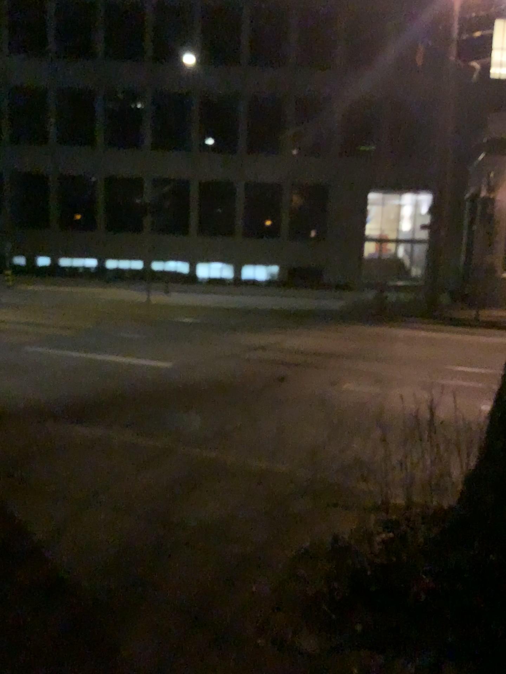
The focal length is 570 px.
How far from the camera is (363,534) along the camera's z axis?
2809 mm

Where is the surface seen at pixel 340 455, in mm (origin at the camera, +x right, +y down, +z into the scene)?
(729, 1043, 4703)

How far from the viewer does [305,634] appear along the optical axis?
2152 millimetres

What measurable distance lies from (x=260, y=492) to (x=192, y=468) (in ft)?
2.17

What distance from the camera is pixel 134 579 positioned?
2535 mm

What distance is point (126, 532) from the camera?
118 inches

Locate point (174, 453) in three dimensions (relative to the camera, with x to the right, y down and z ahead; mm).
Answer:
(-619, 979, 4508)

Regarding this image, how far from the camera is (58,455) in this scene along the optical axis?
430 centimetres

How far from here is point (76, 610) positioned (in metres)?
2.33

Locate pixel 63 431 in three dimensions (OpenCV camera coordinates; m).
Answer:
(-1.64, 0.89, 4.94)

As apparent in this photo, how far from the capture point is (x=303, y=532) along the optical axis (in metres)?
3.03

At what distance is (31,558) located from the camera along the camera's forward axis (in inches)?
106

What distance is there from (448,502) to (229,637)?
128cm

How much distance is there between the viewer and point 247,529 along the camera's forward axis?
120 inches
